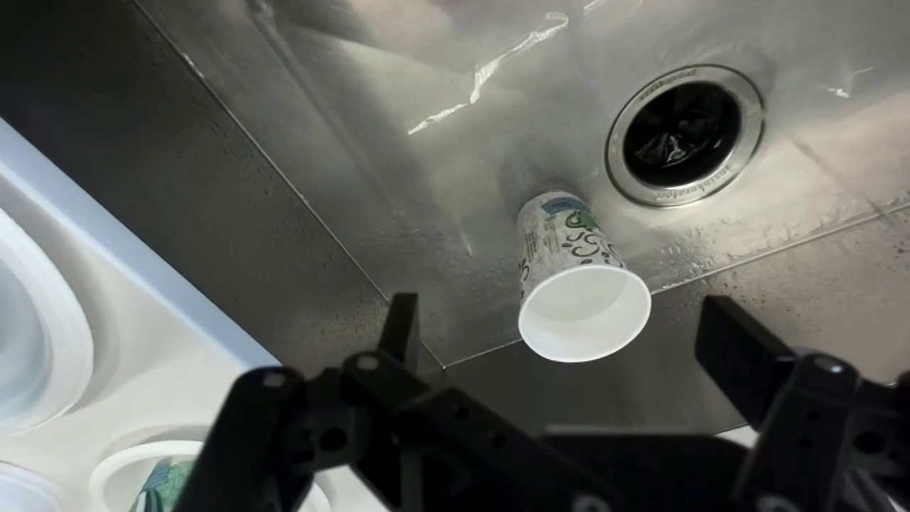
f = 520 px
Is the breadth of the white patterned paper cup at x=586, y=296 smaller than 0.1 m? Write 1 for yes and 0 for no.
1

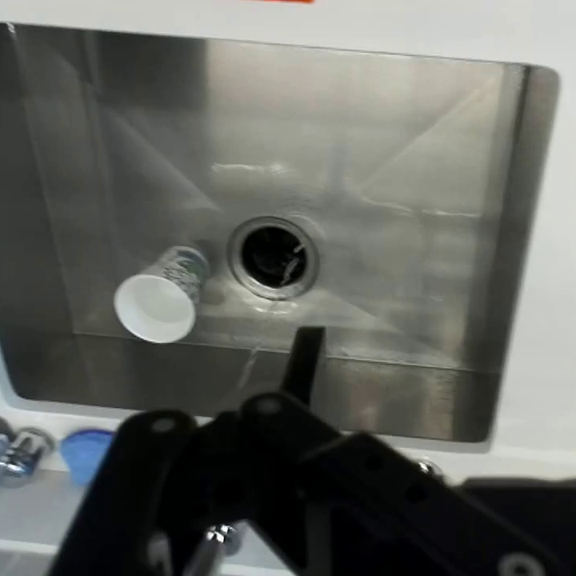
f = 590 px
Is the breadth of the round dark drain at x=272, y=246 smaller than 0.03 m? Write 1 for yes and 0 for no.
0

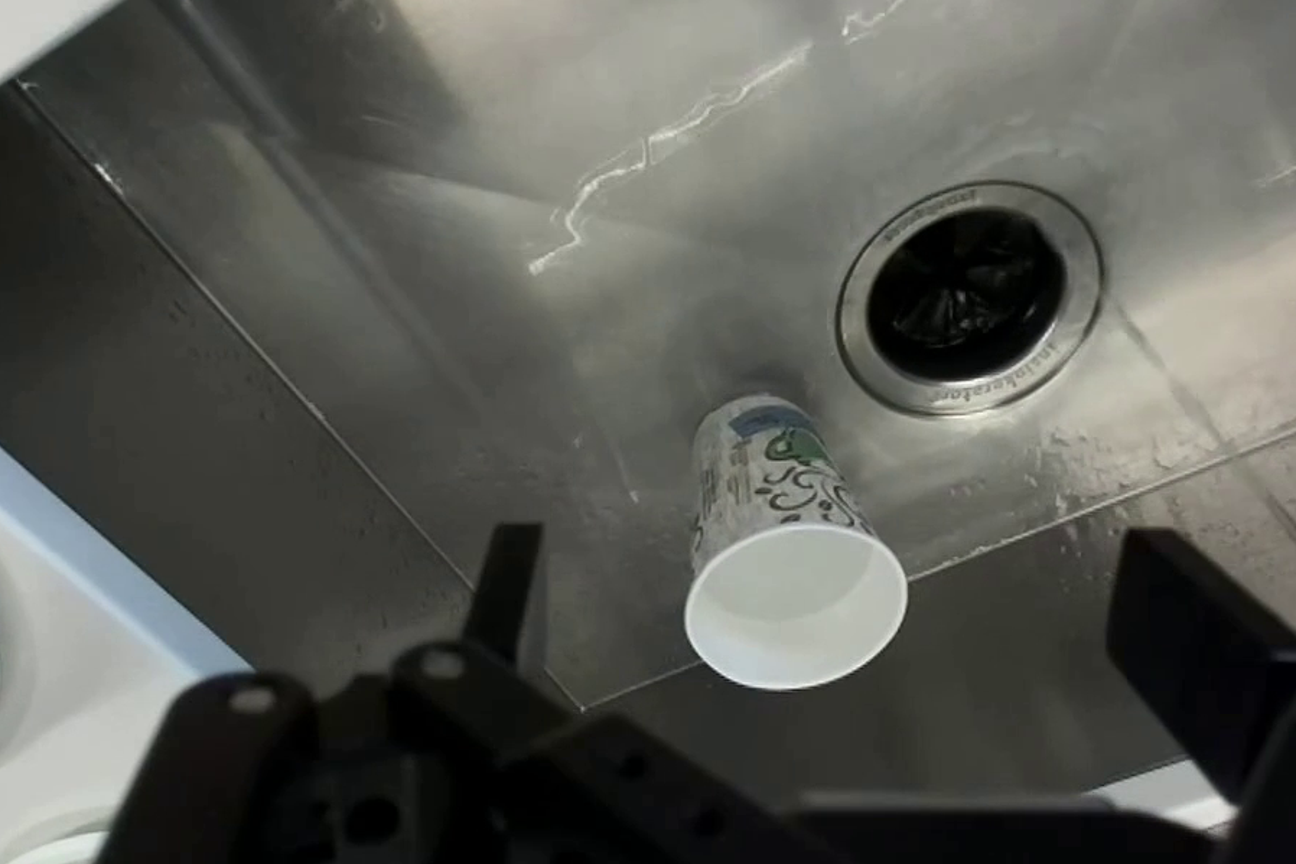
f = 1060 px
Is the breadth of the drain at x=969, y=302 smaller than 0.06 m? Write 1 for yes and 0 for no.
0

